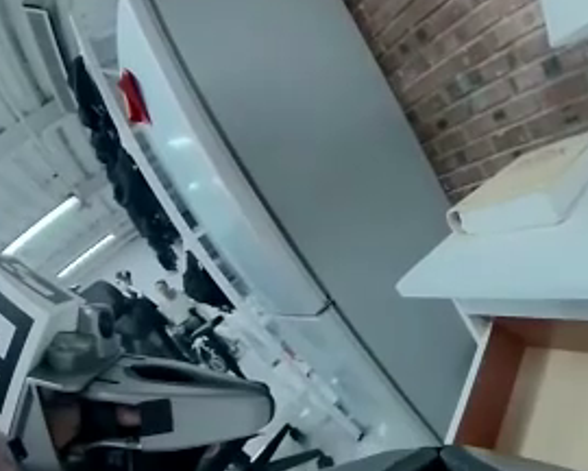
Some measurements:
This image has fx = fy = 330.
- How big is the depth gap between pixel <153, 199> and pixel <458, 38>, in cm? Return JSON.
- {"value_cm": 49.5}
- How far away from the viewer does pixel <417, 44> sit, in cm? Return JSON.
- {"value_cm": 83.8}
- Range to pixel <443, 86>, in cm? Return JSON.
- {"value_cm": 82.9}
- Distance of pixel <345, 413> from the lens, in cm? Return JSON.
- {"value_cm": 129.0}
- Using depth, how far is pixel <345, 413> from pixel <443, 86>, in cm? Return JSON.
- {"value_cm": 127.7}
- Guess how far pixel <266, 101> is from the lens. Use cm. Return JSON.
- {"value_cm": 78.1}
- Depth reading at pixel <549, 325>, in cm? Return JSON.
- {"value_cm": 34.0}
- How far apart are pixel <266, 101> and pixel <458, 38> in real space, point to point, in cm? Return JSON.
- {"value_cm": 49.2}
